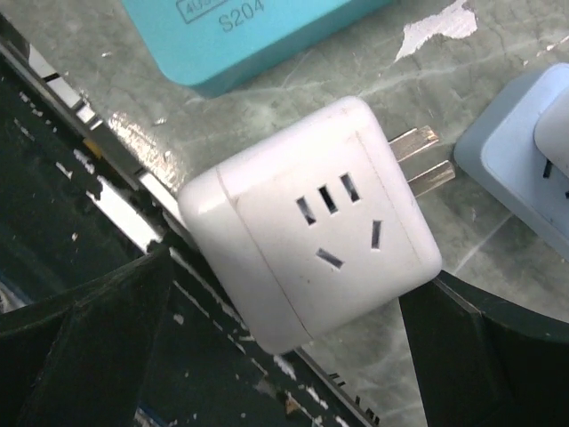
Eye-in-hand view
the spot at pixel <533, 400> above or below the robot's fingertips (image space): below
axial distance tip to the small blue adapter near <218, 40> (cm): 3.3
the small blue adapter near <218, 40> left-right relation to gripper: left
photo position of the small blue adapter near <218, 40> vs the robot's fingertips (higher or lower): higher
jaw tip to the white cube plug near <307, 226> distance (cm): 5.3
